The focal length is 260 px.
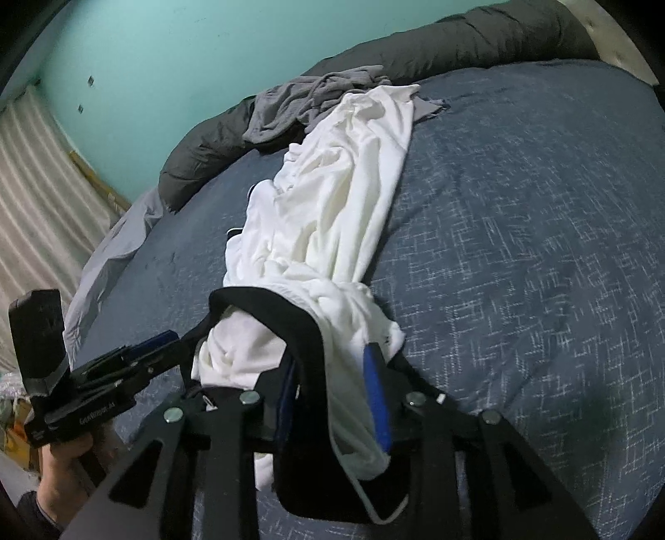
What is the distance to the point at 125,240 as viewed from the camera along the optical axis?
3.157ft

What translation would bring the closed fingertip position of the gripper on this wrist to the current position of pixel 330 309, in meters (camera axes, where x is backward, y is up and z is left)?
(-0.006, 0.023, 0.001)

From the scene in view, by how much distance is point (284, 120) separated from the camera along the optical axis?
0.544 m

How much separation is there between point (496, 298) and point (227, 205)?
529mm

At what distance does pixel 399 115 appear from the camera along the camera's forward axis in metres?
0.330

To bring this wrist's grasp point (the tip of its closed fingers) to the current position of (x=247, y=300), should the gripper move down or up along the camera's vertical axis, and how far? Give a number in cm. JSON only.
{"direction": "up", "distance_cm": 2.7}

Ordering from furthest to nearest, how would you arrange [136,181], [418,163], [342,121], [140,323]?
[136,181], [140,323], [342,121], [418,163]

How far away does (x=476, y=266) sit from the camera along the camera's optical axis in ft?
0.492

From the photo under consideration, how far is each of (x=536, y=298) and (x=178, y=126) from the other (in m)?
1.570

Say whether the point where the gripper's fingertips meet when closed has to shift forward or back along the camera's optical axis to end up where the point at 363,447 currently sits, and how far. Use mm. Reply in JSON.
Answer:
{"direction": "back", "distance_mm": 24}

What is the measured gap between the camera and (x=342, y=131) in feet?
1.012

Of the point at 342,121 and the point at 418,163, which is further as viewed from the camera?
the point at 342,121

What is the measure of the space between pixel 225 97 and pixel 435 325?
131.1 centimetres

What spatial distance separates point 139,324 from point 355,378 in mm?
464

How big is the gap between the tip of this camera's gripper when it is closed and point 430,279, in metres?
0.085

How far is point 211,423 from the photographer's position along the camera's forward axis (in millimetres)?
62

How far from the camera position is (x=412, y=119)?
12.92 inches

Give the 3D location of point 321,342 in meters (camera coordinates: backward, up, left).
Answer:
(-0.115, -0.027, 0.004)

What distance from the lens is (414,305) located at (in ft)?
0.523

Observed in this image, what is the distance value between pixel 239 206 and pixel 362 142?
27.1cm

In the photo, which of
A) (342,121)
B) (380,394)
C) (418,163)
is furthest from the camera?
(342,121)

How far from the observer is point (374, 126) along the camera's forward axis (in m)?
0.314

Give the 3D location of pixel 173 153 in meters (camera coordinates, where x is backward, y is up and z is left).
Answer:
(-0.807, 0.538, 0.650)

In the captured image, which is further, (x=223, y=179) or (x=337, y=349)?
(x=223, y=179)

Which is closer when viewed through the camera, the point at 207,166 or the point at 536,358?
the point at 536,358

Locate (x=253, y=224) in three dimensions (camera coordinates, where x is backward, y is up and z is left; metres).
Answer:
(-0.274, 0.067, 0.087)

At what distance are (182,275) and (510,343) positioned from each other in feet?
1.514
